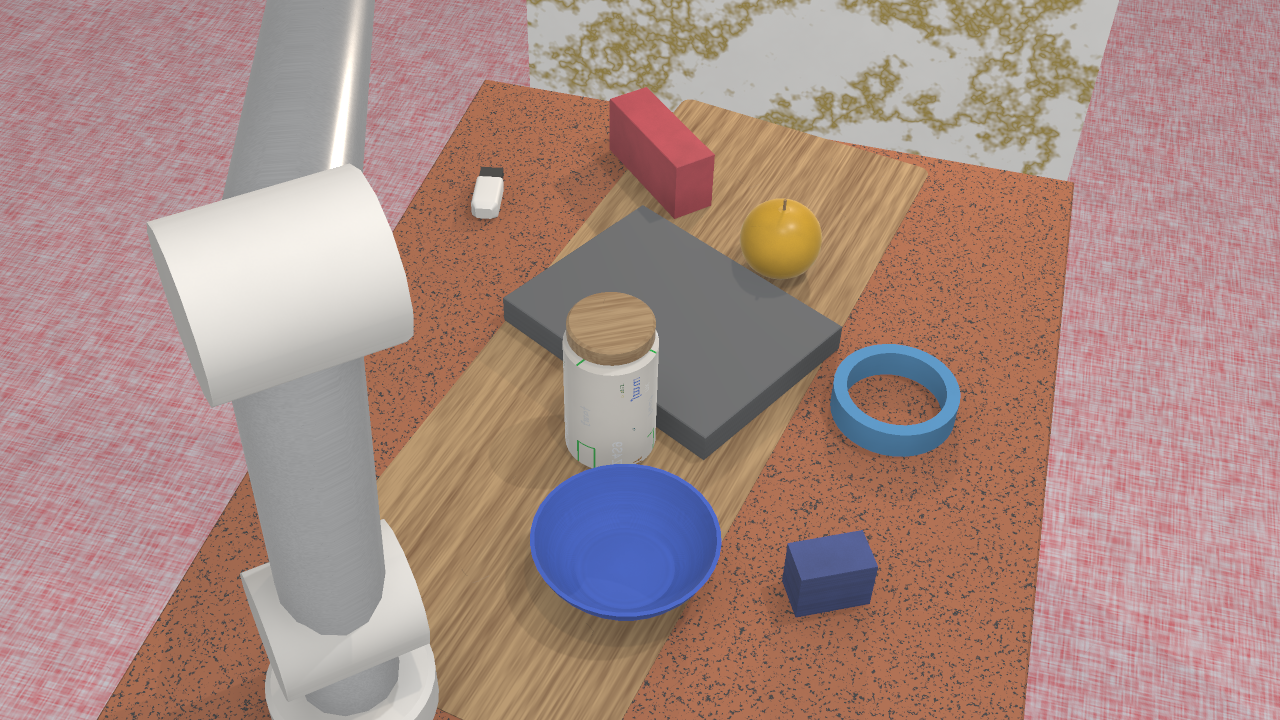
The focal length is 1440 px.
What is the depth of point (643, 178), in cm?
129.8
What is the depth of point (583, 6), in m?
1.523
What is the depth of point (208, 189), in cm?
239.5
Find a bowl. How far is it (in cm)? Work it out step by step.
Location: (625, 541)
Edges: (530, 542), (721, 542)
Apparent span = 721 - 530 = 191 px
Physical span ≈ 13.0 cm
Depth = focal length × physical span / apparent span = 1440 × 13.0 / 191 = 98.0 cm
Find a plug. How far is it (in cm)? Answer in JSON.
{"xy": [488, 193], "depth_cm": 126.7}
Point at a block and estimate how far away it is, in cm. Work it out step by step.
Location: (661, 152)
Edges: (611, 98), (710, 204)
Apparent span = √((710 - 611)² + (204 - 98)²) = 145 px
Physical span ≈ 13.2 cm
Depth = focal length × physical span / apparent span = 1440 × 13.2 / 145 = 131.1 cm
